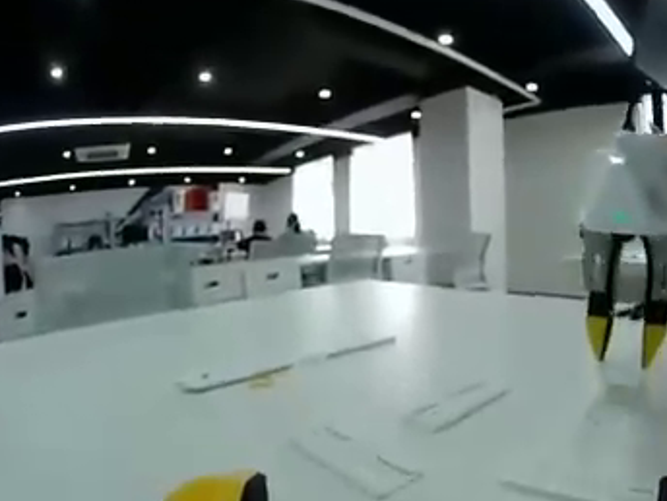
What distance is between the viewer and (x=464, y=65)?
3.904 m

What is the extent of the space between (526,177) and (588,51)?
1.903 m

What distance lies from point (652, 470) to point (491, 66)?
464.6cm

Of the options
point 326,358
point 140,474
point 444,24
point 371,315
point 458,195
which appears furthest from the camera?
point 458,195

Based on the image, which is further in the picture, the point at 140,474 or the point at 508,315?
the point at 508,315

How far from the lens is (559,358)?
1.463 feet

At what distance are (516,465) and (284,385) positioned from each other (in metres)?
0.297

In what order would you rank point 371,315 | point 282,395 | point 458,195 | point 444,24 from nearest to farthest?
point 282,395 < point 371,315 < point 444,24 < point 458,195

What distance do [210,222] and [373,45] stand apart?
145.64 inches

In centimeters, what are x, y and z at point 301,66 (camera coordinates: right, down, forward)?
(-45.8, -196.8, 415.9)

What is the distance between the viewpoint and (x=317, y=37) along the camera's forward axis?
359.8 cm

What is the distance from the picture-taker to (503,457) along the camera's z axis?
241 mm

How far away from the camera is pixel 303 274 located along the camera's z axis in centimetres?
311.2

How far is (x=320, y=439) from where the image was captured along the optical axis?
309 millimetres

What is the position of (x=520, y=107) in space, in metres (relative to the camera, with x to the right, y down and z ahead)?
(2.308, -1.971, 4.804)

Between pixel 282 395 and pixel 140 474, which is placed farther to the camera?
pixel 282 395

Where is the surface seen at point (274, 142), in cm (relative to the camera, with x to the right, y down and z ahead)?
(-100.5, -170.2, 639.0)

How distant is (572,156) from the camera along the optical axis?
4274mm

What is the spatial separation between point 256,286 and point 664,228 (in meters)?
2.823

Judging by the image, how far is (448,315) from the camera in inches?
31.41

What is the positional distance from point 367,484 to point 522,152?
5346 millimetres

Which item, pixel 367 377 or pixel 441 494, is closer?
pixel 441 494

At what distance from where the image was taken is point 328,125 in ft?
19.055
